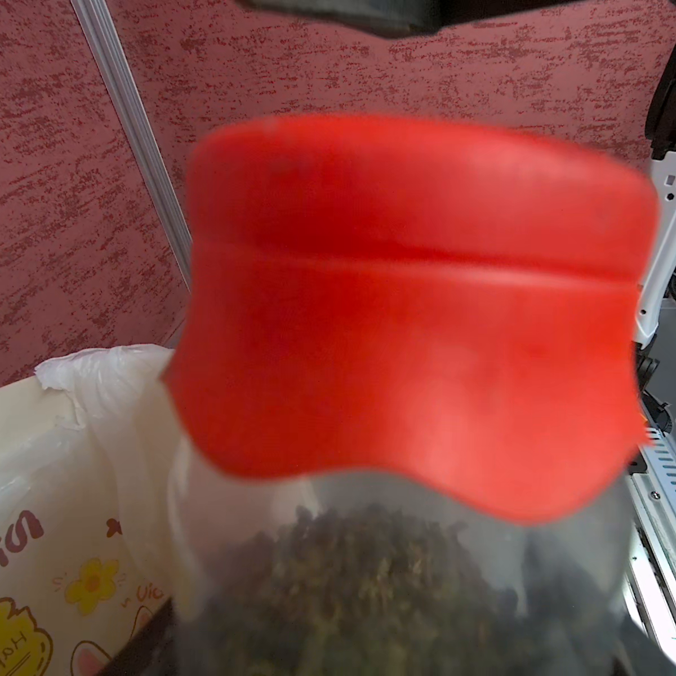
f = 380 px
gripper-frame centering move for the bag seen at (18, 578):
23.3 cm left and 15.0 cm down
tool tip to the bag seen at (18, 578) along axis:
8.8 cm
